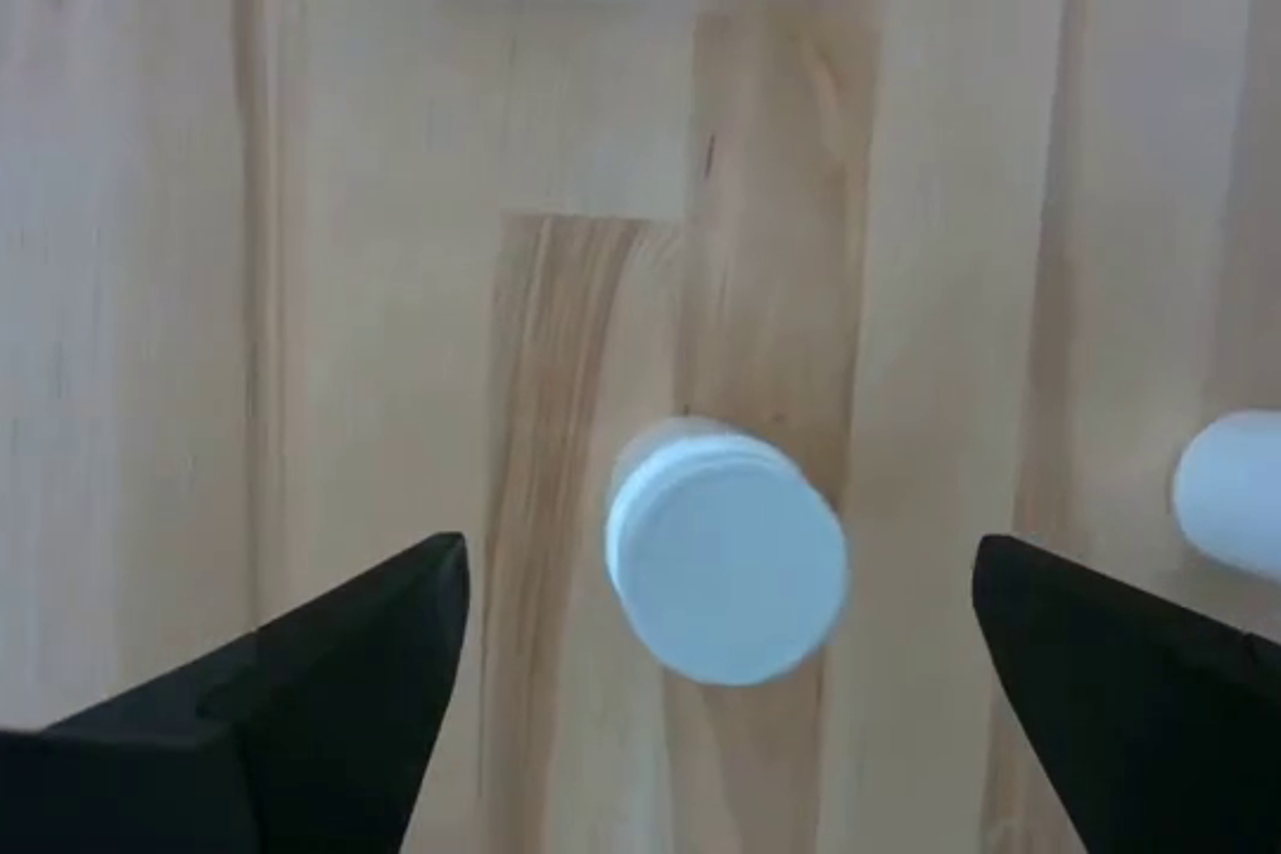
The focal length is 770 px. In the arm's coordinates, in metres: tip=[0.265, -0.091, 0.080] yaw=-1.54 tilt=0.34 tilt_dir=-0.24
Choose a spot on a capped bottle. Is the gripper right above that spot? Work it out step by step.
Capped bottle: at (727, 565)
Going straight down, the gripper lands at: (712, 552)
Gap right in the image ≈ 0.002 m
Gap up in the image ≈ -0.002 m
Image right, in the arm's axes = (cos(yaw), sin(yaw)) = (cos(-1.54), sin(-1.54)) = (0.031, -1.000)
Image up, in the arm's axes = (-sin(yaw), cos(yaw)) = (1.000, 0.031)
Move = gap right × image right + gap up × image up = 0.002 × (0.031, -1.000) + (-0.002) × (1.000, 0.031) = (-0.002, -0.002) m
Target = tip + move = (0.265, -0.091) + (-0.002, -0.002) = (0.263, -0.093) m
Distance to move = √((-0.002)² + (-0.002)²) = 0.003 m
Lined up (within 0.02 m)? 0.003 < 0.02, so yes
